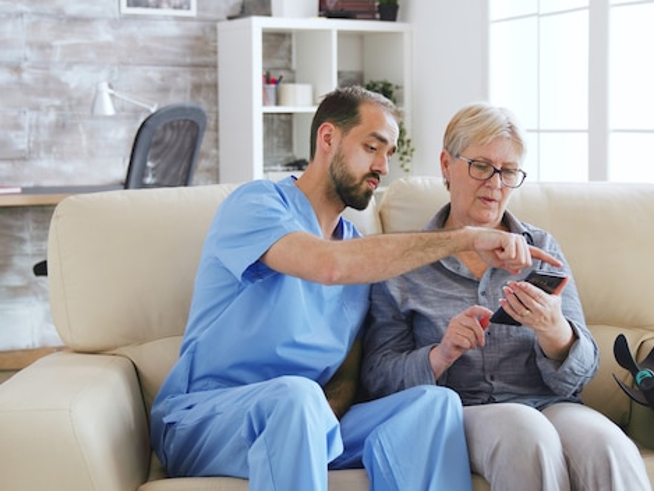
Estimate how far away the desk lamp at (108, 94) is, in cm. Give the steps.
Edges: (92, 106), (158, 106)
True size ≈ 30.4 cm
Size in the image = 158 - 92 = 66 px
Focal length ≈ 1170 px
Distance = focal length × true size / size in the image = 1170 × 30.4 / 66 = 538.9 cm
